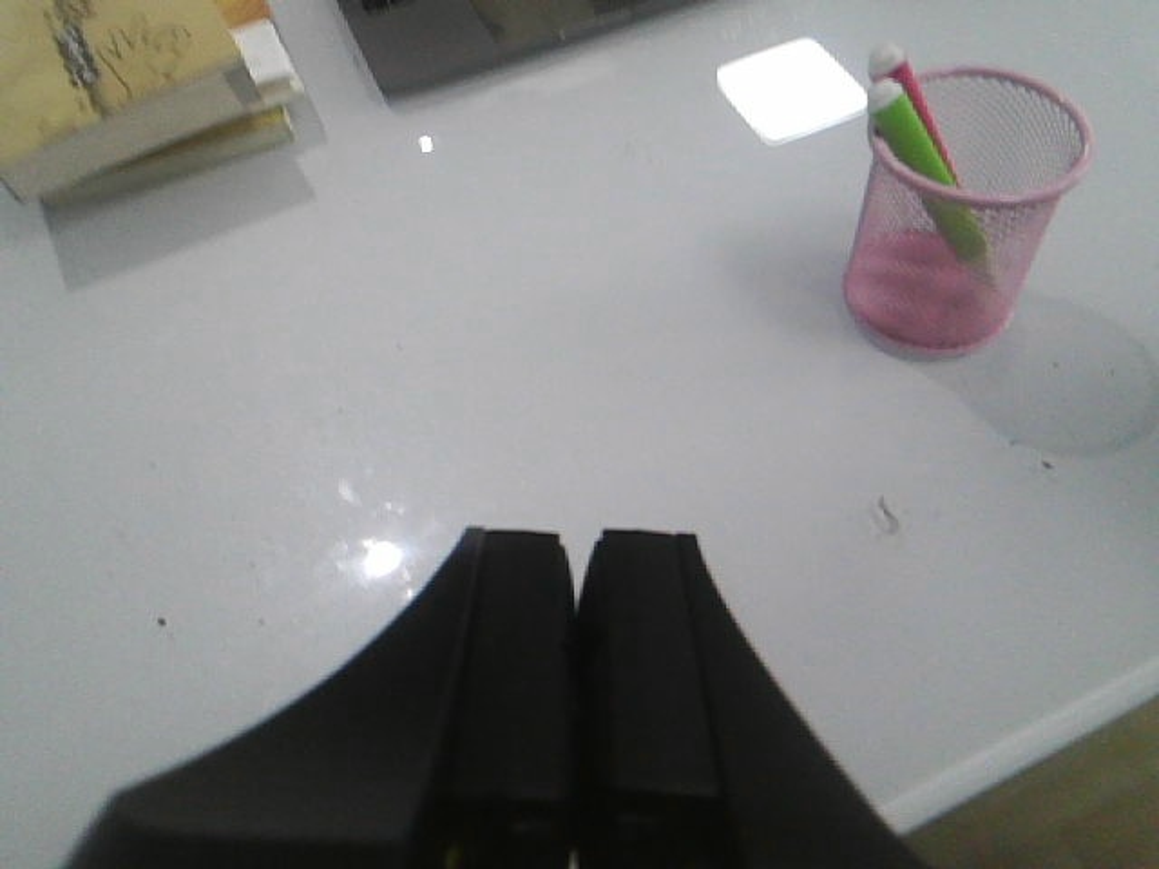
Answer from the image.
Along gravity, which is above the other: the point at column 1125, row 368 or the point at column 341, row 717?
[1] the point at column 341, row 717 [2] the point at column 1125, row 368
[1] the point at column 341, row 717
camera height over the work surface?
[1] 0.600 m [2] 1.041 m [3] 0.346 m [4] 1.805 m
[3] 0.346 m
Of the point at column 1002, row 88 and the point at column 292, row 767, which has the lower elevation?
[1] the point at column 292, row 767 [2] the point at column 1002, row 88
[2] the point at column 1002, row 88
